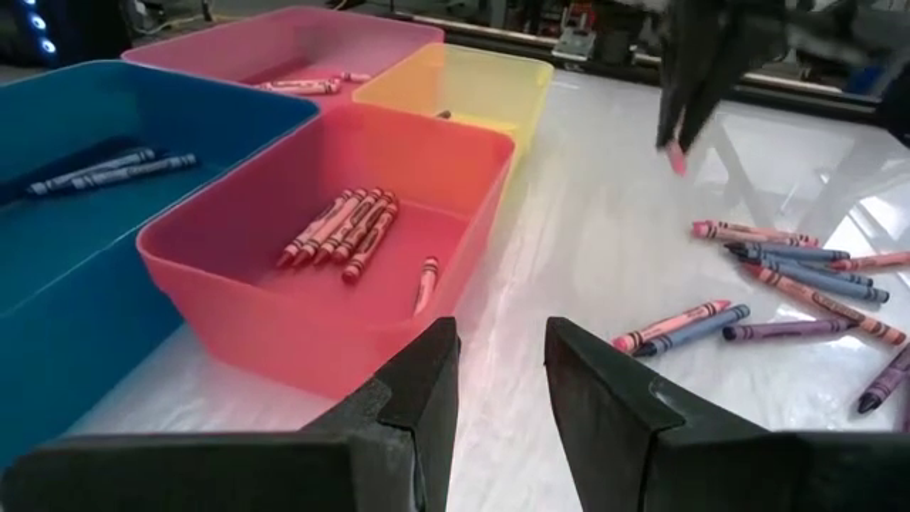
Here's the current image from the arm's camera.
Copying the photo's arrangement of the pink crayon @ (633, 339) and the purple crayon @ (788, 329) onto a shelf, which side would the purple crayon @ (788, 329) occupy, left or right?
A) right B) left

A

After swapping the positions of the pink crayon @ (633, 339) and the purple crayon @ (788, 329) in an editor, which side of the purple crayon @ (788, 329) is the pink crayon @ (633, 339) on, right or left?
A) left B) right

B

